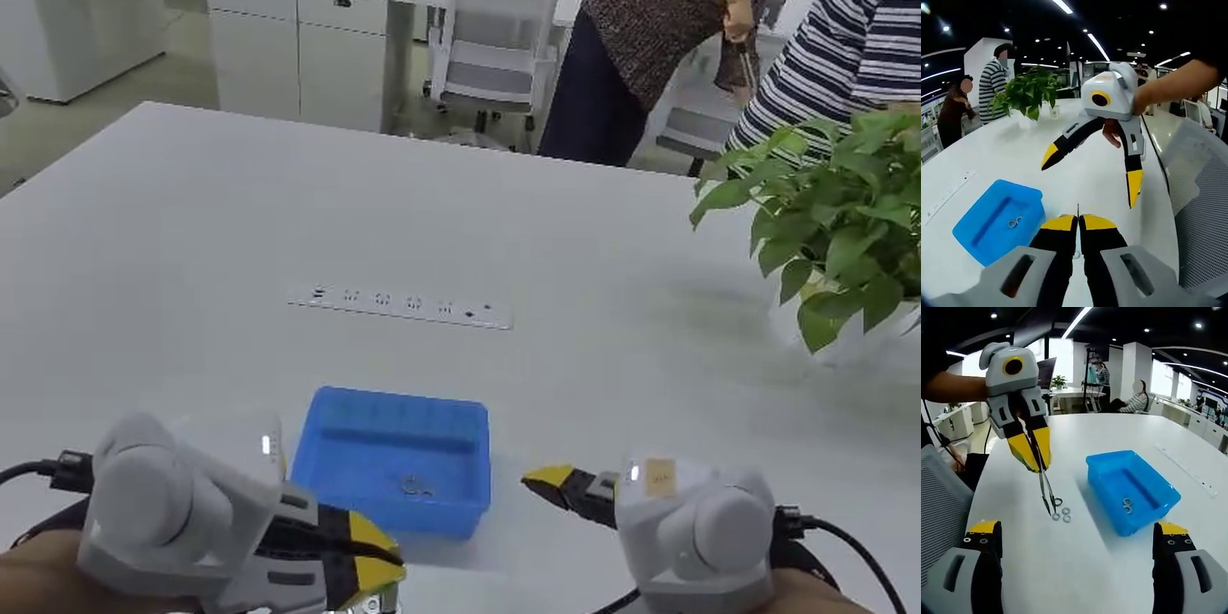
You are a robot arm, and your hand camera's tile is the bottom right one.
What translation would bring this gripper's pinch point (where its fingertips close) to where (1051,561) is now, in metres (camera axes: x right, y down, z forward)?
(-0.042, 0.074, 0.022)

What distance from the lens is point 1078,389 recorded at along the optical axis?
2.414 metres

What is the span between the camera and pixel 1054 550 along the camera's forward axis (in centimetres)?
16.1

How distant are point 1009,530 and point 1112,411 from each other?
7.487 feet

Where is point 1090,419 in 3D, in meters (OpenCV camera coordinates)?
(0.080, -0.215, 0.677)

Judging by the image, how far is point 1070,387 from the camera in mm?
3003

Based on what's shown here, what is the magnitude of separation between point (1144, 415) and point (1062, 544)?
3.219 feet

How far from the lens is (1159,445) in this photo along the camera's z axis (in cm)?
45.5

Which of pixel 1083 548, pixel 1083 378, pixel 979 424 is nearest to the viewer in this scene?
pixel 1083 548

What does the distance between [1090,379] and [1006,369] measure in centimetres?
185.9

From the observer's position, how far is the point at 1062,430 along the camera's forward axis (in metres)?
0.536

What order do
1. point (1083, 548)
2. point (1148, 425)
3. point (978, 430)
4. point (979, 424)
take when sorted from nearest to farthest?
point (1083, 548) → point (1148, 425) → point (978, 430) → point (979, 424)

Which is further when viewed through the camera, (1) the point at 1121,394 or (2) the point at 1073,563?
(1) the point at 1121,394

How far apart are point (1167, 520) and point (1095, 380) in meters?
1.891

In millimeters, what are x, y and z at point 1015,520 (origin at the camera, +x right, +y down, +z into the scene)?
(-101, 101, 200)

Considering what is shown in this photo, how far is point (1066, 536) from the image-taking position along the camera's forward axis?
0.598 ft

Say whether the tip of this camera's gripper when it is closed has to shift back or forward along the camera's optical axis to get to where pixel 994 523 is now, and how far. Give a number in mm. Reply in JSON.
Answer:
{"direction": "back", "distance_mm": 33}

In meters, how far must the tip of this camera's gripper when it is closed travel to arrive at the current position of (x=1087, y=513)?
0.099

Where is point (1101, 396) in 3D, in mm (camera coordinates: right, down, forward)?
(467, -1146, 2204)

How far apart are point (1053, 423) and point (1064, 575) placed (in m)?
0.589

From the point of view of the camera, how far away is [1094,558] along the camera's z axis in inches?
5.92

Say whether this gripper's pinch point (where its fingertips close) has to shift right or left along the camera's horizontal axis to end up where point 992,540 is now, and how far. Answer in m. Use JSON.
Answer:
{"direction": "left", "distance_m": 0.064}

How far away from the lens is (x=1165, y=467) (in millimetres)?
335

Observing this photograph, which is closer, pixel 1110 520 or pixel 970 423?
pixel 1110 520

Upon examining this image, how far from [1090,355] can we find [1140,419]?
1504 mm

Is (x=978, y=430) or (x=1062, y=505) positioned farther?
(x=978, y=430)

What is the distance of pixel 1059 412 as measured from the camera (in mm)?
3304
